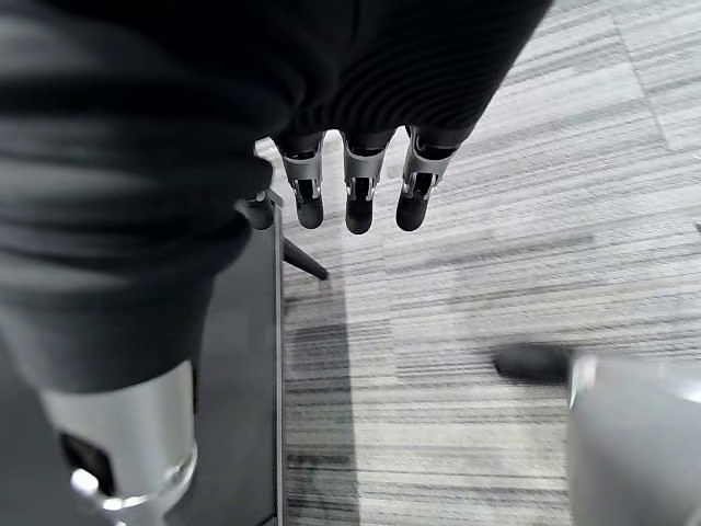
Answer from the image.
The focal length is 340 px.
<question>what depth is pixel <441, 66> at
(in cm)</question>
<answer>7</answer>
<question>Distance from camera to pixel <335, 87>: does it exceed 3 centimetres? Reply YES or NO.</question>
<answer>YES</answer>
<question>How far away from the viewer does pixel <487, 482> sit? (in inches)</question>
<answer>20</answer>
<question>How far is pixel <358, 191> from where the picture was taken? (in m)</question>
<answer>0.18</answer>
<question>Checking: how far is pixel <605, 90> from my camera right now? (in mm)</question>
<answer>565</answer>
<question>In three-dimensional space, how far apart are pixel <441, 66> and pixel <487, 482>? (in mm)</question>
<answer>580</answer>
